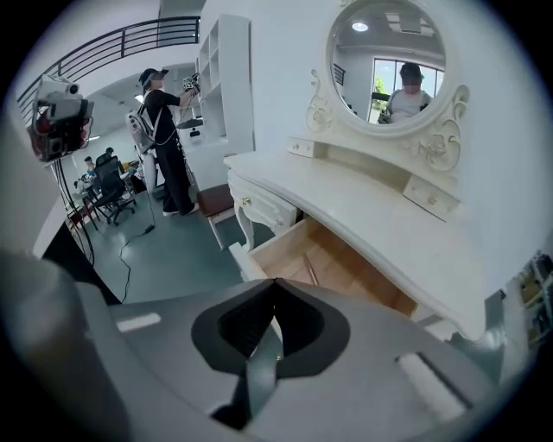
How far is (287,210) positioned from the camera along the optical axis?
33.7 centimetres

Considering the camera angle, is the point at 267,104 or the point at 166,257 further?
the point at 166,257

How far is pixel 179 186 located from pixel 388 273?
5.360ft

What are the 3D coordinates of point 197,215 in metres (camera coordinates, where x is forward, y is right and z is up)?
(1.441, -0.960, 0.046)

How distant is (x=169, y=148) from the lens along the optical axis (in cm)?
91.9

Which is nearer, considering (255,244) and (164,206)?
(255,244)

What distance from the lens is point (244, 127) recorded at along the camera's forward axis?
1000 millimetres

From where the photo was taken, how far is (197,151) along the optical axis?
87.5cm

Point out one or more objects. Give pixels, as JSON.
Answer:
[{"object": "oval mirror", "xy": [390, 65]}]

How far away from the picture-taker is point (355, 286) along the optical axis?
26.6cm

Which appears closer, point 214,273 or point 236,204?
point 236,204

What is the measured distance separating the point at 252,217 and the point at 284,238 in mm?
287

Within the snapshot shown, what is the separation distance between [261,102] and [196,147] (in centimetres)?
68.0

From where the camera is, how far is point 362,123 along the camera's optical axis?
390 millimetres

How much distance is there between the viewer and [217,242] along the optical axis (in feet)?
3.80

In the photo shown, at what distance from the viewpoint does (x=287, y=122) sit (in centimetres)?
72.3

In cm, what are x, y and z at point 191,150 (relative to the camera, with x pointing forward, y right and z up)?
(87.7, -69.1, 55.8)

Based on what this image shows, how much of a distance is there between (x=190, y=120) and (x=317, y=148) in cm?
224.9
